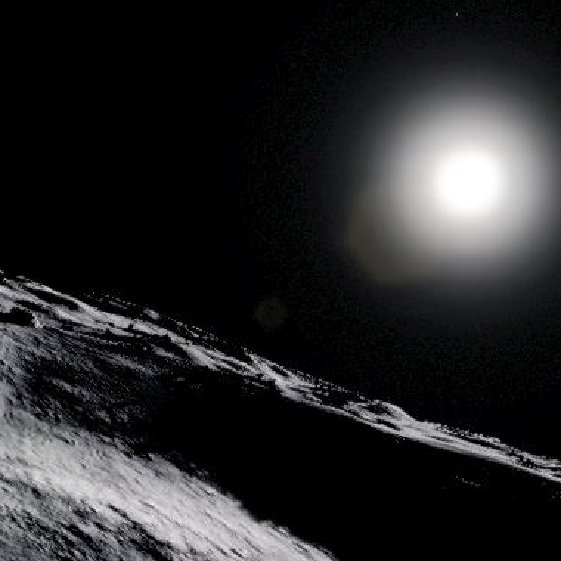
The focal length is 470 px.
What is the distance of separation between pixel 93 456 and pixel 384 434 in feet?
128

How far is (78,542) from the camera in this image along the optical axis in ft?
55.4

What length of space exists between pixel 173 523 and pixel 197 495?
664 centimetres

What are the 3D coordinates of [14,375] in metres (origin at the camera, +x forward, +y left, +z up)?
(36.30, 22.38, -8.03)

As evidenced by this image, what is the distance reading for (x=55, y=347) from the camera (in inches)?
1928

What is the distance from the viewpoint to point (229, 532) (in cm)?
2461

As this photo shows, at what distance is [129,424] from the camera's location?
37685 mm

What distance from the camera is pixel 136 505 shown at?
2313cm

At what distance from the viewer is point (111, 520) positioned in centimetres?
2003

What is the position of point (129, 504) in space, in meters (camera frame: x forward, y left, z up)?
(22.94, 8.06, -12.00)

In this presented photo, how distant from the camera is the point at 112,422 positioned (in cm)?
3647

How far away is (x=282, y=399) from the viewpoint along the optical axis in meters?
61.4

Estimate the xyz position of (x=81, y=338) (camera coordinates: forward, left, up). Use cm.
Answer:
(5906, 2634, -789)

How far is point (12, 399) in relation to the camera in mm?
32256
